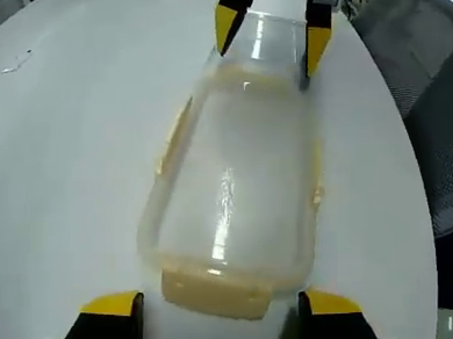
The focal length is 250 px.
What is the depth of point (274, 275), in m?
0.14
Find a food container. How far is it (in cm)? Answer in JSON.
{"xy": [227, 235], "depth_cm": 15.3}
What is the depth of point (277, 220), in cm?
16.0
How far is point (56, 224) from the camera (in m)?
0.15
